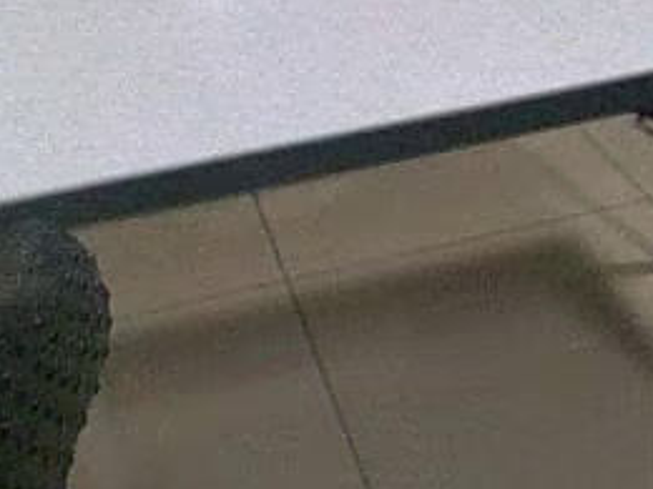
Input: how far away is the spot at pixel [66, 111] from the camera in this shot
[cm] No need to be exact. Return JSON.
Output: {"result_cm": 39}
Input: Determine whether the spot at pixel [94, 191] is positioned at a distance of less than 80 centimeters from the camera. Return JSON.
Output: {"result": true}
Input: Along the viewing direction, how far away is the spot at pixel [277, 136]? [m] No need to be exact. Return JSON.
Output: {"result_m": 0.36}
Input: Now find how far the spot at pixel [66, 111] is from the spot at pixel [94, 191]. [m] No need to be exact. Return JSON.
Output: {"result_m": 0.06}
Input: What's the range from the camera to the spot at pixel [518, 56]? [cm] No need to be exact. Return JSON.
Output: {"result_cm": 40}
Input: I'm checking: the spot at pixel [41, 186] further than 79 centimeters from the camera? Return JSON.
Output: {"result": false}
